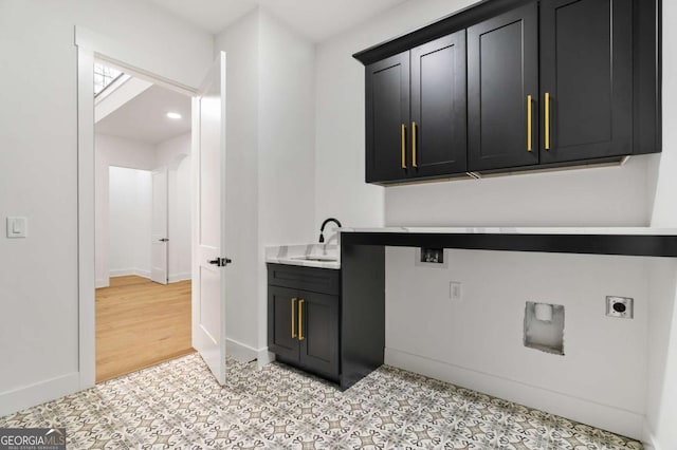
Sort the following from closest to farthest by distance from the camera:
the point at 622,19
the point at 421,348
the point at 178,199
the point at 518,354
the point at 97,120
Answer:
the point at 622,19 → the point at 518,354 → the point at 421,348 → the point at 97,120 → the point at 178,199

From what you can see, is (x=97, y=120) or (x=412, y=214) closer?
(x=412, y=214)

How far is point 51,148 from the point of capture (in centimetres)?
211

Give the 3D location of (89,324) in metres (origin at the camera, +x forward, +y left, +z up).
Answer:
(2.26, 1.69, -0.68)

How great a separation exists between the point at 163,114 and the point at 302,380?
4425 millimetres

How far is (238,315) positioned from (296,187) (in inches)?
48.4

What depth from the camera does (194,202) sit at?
9.45 feet

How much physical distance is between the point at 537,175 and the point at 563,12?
0.84 m

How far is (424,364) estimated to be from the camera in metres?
2.45

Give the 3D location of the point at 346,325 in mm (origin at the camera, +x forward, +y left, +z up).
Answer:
(2252, -54, -683)

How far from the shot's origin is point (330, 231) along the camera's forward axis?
309 cm

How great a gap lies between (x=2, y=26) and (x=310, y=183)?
2.21 meters

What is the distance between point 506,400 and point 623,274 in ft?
3.32

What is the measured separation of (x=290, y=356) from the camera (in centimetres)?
255

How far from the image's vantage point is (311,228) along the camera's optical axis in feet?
10.4

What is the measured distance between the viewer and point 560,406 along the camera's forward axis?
192 cm

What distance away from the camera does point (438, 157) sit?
81.1 inches

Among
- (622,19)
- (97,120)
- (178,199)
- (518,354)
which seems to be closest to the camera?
(622,19)

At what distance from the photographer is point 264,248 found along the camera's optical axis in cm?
273

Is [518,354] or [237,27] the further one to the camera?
[237,27]

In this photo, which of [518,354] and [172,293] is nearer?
[518,354]

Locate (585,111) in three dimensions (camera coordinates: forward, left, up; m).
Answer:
(1.59, -1.18, 0.54)

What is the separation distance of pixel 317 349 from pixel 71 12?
280 cm
